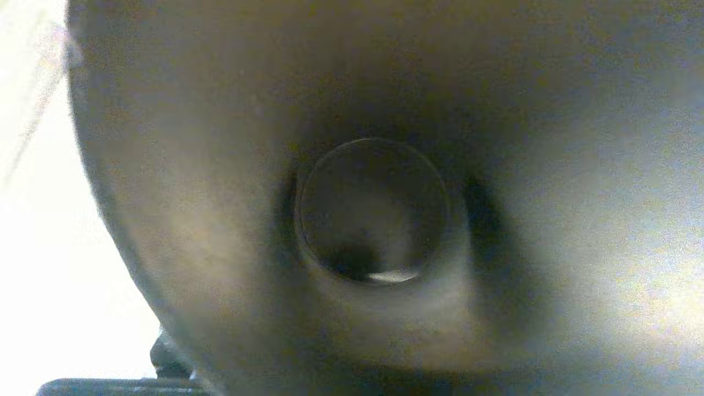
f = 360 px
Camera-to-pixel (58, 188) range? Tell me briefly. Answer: 0.185 m or so.
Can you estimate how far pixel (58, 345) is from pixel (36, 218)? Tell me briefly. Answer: ~0.068 m
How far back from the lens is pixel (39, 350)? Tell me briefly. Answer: Close to 0.178 m.
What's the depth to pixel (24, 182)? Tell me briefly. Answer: Its depth is about 0.174 m.
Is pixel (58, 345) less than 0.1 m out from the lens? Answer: no
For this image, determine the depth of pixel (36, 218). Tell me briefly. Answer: Close to 0.177 m.
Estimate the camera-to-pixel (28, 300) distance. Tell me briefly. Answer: It's roughly 0.174 m from the lens.
